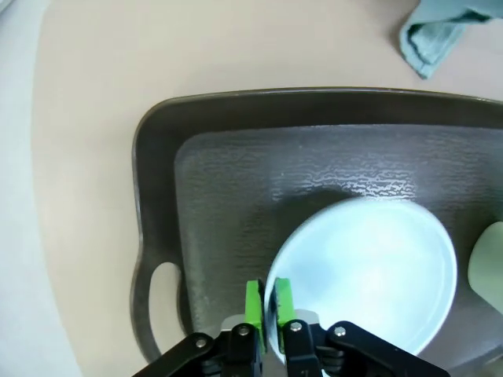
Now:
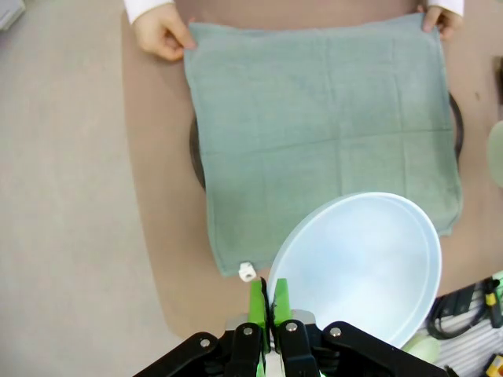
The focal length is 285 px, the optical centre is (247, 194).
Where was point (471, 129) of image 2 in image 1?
out of view
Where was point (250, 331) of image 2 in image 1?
on the gripper
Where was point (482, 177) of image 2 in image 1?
out of view
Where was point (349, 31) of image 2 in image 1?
[474, 89]
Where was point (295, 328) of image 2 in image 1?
on the gripper
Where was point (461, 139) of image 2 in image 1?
out of view
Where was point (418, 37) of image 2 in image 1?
out of view
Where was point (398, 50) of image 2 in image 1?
out of view
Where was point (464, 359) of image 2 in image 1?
out of view
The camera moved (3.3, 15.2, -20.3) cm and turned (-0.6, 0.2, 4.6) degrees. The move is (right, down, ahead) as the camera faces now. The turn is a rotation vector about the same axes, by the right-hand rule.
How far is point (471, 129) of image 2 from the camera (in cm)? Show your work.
Same point in image 1: out of view, so can't triangulate
Estimated depth ≈ 44.3 cm
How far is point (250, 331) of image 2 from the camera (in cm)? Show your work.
Same point in image 1: it moves with the camera, so can't triangulate
Estimated depth ≈ 9.9 cm
